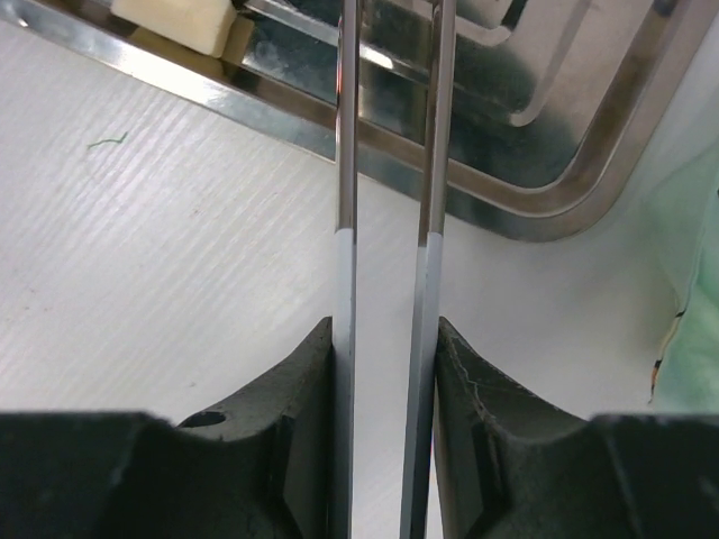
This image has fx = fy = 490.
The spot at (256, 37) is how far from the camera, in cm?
18.3
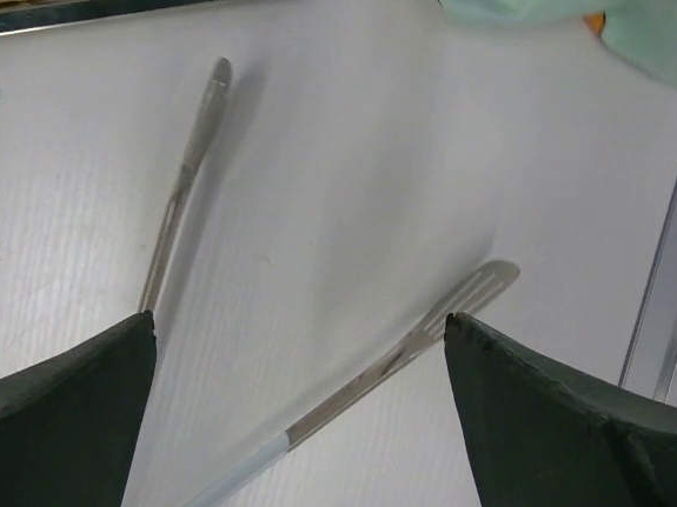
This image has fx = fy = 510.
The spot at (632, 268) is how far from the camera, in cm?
29.1
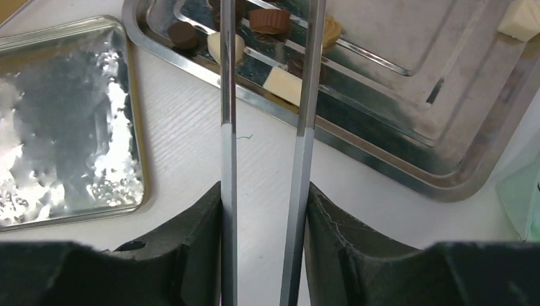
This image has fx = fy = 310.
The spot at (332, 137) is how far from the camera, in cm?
26.0
